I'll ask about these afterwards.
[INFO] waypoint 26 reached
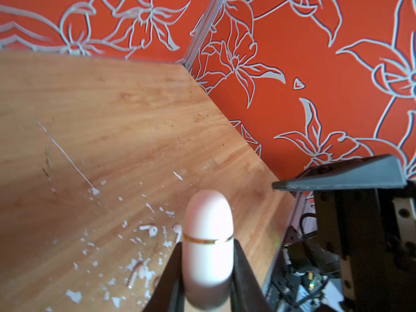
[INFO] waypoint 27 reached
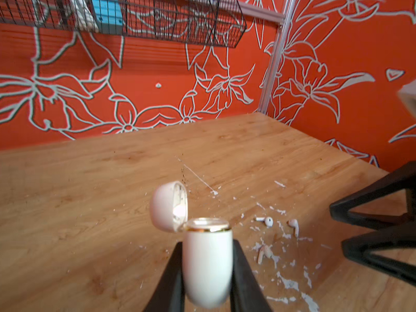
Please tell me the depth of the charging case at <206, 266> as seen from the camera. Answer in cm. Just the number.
7
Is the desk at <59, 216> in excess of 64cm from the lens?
nope
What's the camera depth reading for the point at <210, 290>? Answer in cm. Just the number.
7
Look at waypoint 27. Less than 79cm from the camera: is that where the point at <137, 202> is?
yep
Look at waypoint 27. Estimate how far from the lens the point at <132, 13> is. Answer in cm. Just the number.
47
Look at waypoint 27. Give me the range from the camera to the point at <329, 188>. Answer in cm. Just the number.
46
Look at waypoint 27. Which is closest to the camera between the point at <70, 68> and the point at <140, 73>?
point at <70, 68>
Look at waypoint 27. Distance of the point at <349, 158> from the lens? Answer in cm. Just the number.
60
